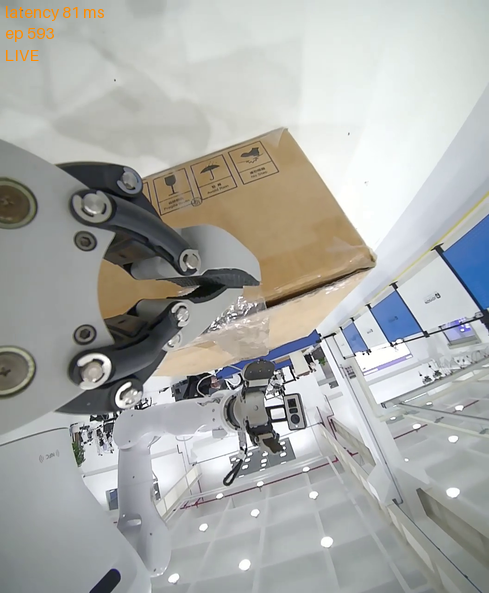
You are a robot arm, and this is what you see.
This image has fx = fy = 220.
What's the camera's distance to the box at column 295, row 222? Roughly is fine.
It's about 17 centimetres away.
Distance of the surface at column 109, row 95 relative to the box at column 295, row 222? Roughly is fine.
I'd say 16 centimetres.
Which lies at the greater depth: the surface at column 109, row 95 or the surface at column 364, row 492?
My answer is the surface at column 364, row 492.
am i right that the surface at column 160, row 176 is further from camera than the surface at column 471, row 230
no
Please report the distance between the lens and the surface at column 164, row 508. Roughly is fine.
582 centimetres.
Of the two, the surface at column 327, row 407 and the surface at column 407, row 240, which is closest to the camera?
The surface at column 407, row 240, it seems.
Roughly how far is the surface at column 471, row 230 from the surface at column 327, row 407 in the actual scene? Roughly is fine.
roughly 660 centimetres
